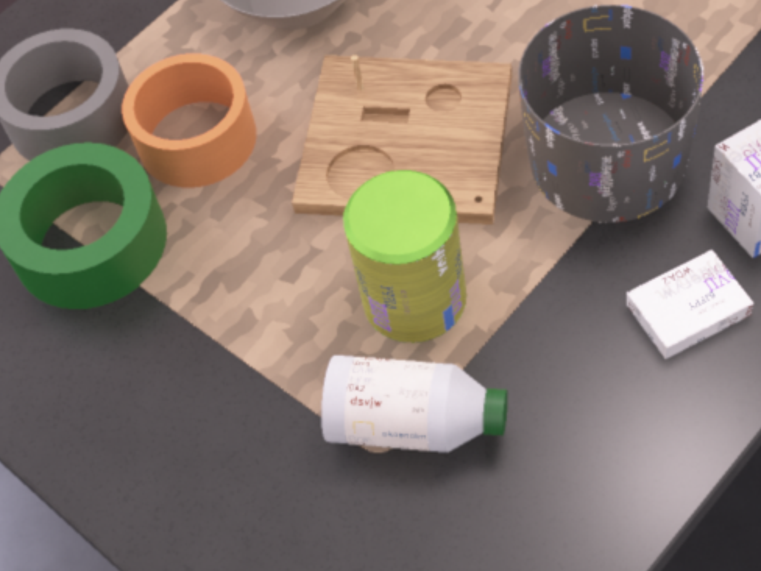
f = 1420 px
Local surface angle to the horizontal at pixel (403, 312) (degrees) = 90
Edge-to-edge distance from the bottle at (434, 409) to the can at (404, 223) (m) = 0.03
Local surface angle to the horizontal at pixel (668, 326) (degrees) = 0
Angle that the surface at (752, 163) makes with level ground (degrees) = 0
